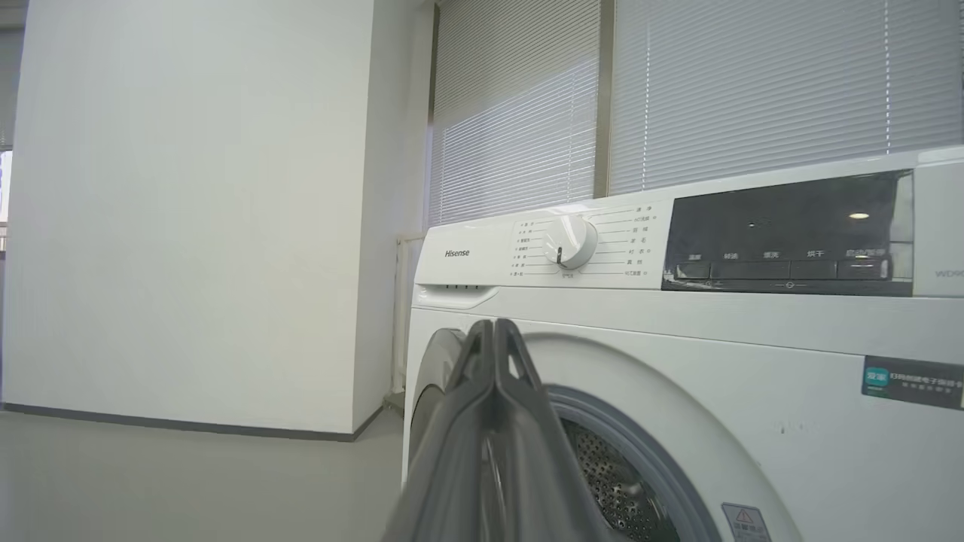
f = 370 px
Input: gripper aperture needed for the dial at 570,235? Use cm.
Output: 4.9 centimetres
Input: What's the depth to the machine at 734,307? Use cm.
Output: 25.2 centimetres
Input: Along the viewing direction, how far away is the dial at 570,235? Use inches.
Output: 12.9 inches
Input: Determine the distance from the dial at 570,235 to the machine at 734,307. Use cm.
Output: 13.4 centimetres
